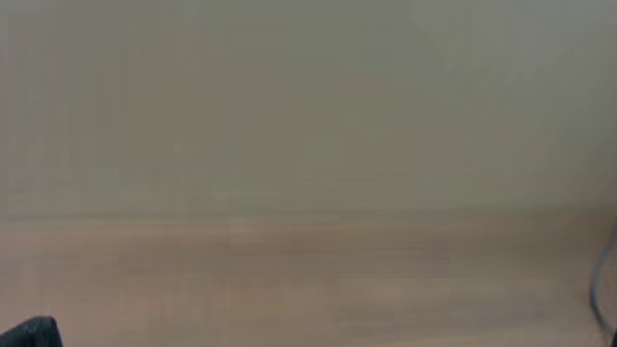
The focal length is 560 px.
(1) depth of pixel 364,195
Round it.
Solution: 73 cm
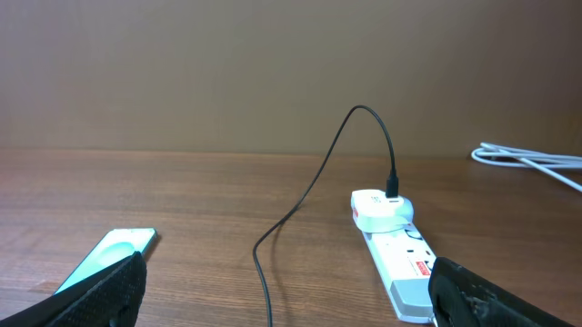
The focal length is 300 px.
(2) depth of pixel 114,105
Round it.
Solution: 64 cm
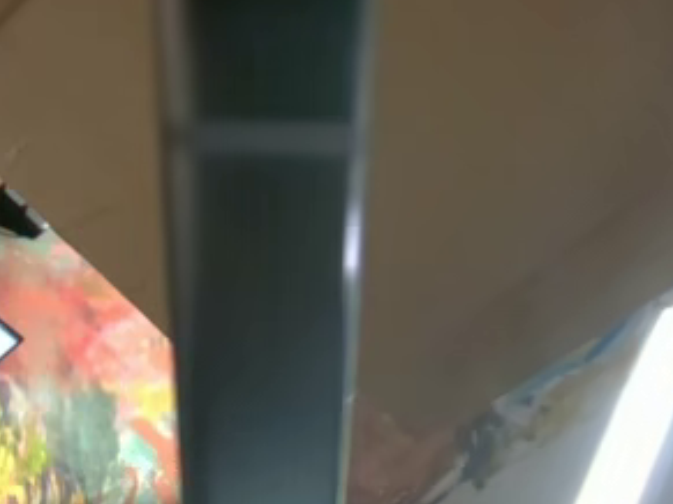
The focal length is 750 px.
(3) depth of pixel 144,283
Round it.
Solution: 94 cm
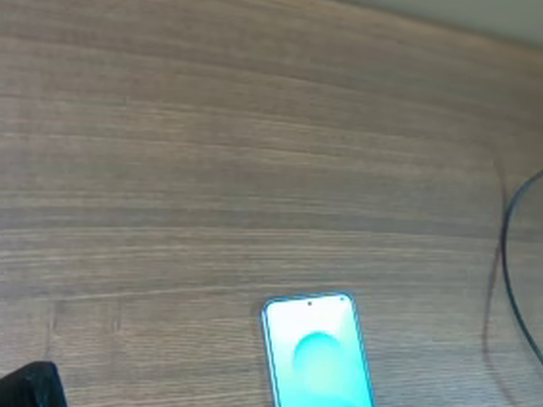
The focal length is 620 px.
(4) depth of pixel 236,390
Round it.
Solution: 42 cm
